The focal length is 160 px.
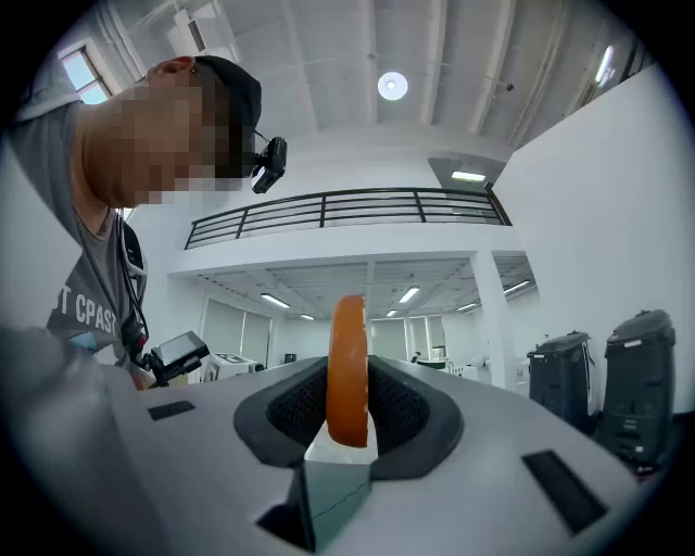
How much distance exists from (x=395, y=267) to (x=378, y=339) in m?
4.938

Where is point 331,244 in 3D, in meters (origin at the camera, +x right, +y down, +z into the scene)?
(-0.206, -0.408, 2.014)

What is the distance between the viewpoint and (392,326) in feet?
23.161

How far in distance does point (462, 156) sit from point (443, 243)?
2.870 meters

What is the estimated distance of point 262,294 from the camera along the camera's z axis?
322.1 cm

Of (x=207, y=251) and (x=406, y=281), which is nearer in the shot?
(x=207, y=251)

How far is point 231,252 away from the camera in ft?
7.093

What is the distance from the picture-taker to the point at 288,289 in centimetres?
360.0

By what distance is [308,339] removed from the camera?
6804 mm

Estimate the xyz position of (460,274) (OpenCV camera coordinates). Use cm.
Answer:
(226.1, -7.0, 293.3)

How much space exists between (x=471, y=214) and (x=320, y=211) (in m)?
2.475

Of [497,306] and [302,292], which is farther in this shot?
[302,292]

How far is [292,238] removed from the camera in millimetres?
2110

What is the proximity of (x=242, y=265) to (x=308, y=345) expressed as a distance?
5557 millimetres

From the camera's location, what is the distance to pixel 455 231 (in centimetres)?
193.6

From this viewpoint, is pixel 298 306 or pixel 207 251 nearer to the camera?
pixel 207 251

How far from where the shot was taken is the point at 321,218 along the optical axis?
238.4cm

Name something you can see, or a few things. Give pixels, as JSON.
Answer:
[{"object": "bread", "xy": [349, 357]}]
